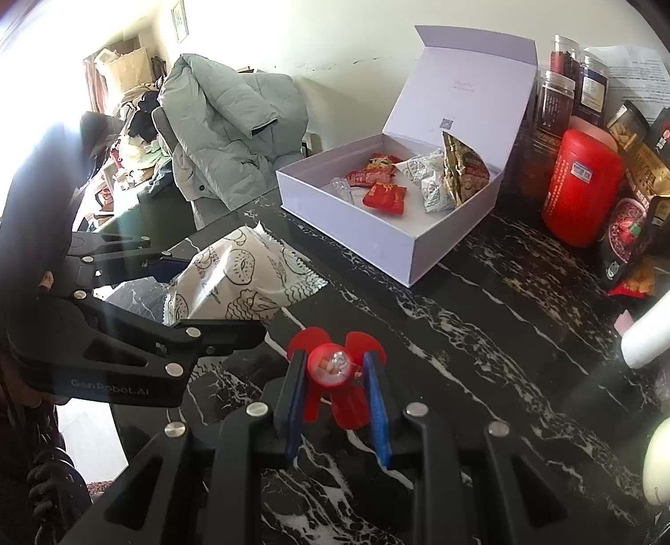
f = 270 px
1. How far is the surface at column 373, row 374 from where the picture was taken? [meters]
The camera is 0.093 meters from the surface at column 373, row 374.
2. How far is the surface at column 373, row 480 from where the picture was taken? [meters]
The camera is 0.143 meters from the surface at column 373, row 480.
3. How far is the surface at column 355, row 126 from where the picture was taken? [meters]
The camera is 0.779 meters from the surface at column 355, row 126.
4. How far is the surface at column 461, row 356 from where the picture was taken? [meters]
The camera is 0.203 meters from the surface at column 461, row 356.
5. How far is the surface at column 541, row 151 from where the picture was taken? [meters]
The camera is 0.296 meters from the surface at column 541, row 151.
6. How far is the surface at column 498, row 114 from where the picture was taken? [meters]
The camera is 0.305 meters from the surface at column 498, row 114.
